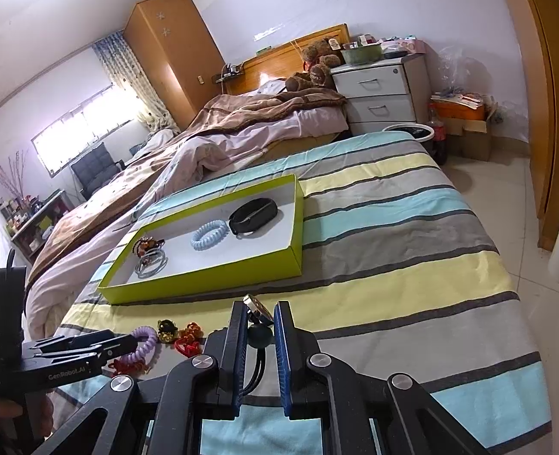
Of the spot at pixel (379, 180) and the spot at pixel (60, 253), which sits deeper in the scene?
spot at pixel (60, 253)
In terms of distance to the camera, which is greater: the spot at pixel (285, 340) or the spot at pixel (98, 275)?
spot at pixel (98, 275)
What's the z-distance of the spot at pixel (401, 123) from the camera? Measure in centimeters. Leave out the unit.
111.5
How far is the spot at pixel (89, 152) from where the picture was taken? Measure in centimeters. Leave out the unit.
220.8
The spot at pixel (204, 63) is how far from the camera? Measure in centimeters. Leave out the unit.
219.4
